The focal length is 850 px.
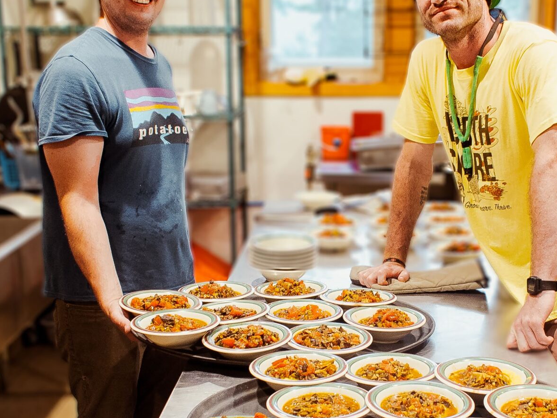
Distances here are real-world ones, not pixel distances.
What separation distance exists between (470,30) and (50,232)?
2.37ft

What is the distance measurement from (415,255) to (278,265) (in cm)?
87

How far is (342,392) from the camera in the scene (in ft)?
3.71

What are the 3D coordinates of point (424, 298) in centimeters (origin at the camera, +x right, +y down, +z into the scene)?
(26, 16, 149)

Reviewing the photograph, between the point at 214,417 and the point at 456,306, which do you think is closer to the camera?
the point at 214,417

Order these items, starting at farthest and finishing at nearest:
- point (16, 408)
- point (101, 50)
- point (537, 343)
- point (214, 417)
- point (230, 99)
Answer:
1. point (230, 99)
2. point (16, 408)
3. point (537, 343)
4. point (214, 417)
5. point (101, 50)

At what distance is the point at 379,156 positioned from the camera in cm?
462

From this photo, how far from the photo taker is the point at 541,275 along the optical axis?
1.27 metres

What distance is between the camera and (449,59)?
146 centimetres

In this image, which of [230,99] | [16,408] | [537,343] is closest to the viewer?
[537,343]

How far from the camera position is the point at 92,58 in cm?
88

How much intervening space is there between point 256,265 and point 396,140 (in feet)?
9.72

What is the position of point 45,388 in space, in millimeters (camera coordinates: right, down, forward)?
(-1174, 912, 4373)

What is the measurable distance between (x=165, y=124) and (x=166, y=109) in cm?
2

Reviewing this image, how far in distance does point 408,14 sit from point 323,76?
0.62m

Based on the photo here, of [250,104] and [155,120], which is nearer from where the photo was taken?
[155,120]

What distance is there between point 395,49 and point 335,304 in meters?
4.12

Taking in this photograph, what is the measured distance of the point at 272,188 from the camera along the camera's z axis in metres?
5.41

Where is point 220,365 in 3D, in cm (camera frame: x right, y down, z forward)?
(-8, 22, 120)

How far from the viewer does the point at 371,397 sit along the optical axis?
43.4 inches

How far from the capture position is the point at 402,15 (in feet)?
17.0

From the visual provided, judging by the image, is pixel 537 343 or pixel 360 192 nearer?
pixel 537 343

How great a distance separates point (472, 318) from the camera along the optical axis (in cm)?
142
